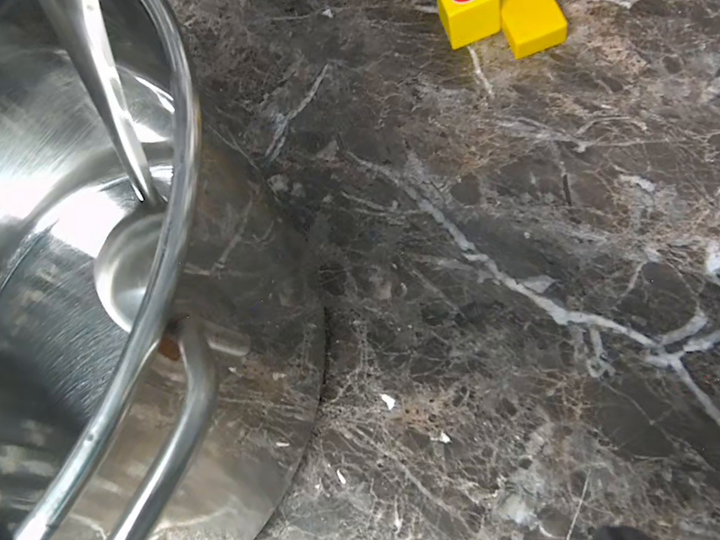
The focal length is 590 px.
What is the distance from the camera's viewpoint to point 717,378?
274mm

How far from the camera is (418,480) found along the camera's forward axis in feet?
0.93

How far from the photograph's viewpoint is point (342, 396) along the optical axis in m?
0.30

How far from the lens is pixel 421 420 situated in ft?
0.96

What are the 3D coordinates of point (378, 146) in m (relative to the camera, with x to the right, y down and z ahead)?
(0.009, -0.068, 0.344)

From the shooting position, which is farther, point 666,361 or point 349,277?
point 349,277

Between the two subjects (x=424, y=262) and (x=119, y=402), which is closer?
(x=119, y=402)

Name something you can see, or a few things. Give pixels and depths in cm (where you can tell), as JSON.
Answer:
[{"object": "spoon", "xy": [111, 82]}, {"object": "yellow block", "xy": [488, 2], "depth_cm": 32.9}]

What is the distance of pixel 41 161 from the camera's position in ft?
1.04

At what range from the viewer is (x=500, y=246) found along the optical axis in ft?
1.02

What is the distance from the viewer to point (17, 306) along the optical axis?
34.1 cm

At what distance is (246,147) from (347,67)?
80mm

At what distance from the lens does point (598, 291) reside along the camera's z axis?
29.5 centimetres

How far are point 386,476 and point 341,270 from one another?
9.9cm

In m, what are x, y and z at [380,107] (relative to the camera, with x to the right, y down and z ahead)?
(0.011, -0.092, 0.352)

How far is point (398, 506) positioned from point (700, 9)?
0.940 feet

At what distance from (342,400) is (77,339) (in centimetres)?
16.5

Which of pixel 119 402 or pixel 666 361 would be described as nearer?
pixel 119 402
